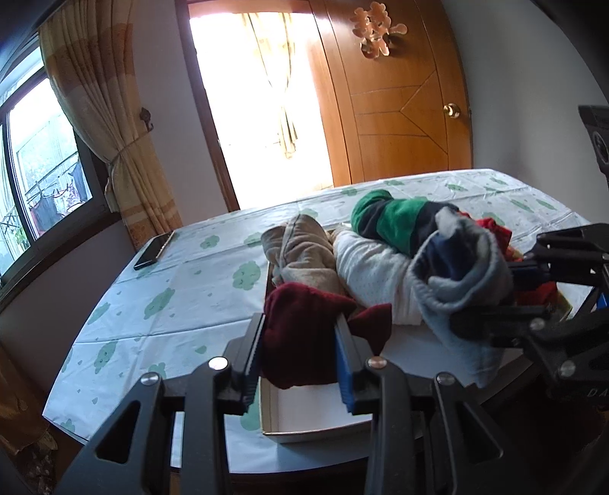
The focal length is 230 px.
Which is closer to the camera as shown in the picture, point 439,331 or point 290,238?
point 439,331

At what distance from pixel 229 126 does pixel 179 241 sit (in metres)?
1.565

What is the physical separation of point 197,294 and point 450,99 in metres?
0.956

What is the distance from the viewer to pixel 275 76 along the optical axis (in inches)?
59.42

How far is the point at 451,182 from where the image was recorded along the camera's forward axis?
0.428 meters

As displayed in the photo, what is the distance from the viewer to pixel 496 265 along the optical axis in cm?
7.8

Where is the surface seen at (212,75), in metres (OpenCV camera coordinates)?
(-0.659, -1.411, 1.270)

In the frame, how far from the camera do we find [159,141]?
0.681m

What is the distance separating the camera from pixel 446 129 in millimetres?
638

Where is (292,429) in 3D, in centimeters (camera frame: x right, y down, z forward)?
(-0.4, 10.4, 11.5)

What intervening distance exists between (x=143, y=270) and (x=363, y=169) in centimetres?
105.5

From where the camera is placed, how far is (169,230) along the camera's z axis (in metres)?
0.761

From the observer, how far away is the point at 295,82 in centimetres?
160.1

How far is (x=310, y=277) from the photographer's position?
0.556 feet

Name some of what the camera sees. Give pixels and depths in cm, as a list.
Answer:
- shallow white rectangular tray [316, 432]: 9.5 cm
- beige roll [301, 255]: 19.0 cm
- green-and-navy roll [396, 221]: 15.7 cm
- white roll [373, 274]: 15.6 cm
- rolled maroon knit garment [305, 335]: 9.6 cm
- green-patterned tablecloth [183, 289]: 27.5 cm

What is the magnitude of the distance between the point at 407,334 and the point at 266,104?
2.025 m

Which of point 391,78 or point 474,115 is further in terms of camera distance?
point 391,78

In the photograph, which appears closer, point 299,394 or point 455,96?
point 299,394
